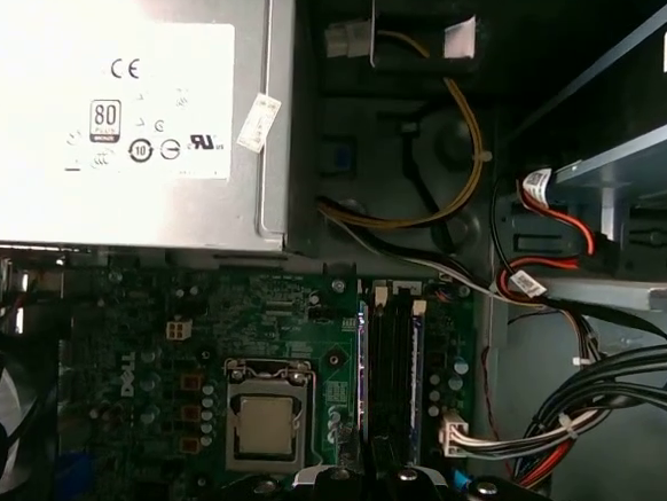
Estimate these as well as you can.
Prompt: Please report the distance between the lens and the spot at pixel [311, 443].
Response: The camera is 257 mm from the spot at pixel [311, 443].

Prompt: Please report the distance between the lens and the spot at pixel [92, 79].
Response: The camera is 126 mm from the spot at pixel [92, 79].

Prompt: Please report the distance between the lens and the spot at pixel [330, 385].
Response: The camera is 262 mm from the spot at pixel [330, 385].

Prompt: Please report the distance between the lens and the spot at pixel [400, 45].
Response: The camera is 130 mm from the spot at pixel [400, 45].

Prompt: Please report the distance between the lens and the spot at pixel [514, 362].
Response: The camera is 274 mm from the spot at pixel [514, 362].

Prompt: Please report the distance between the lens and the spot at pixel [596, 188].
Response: The camera is 216 mm from the spot at pixel [596, 188].

